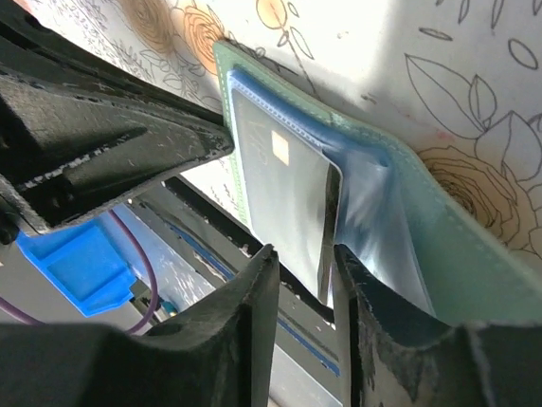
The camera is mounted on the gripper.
The spot at pixel (367, 332): less than 17 cm from camera? (yes/no)
Answer: Yes
What's the range from the camera to the spot at pixel (510, 85) (cm)?
Answer: 8.1
Please give distance of the spot at pixel (62, 82) from the spot at pixel (373, 5). Report lengths in cm.
Answer: 10.5
Looking at this photo, what's the depth of the spot at pixel (78, 398) (cm)?
Answer: 3.2
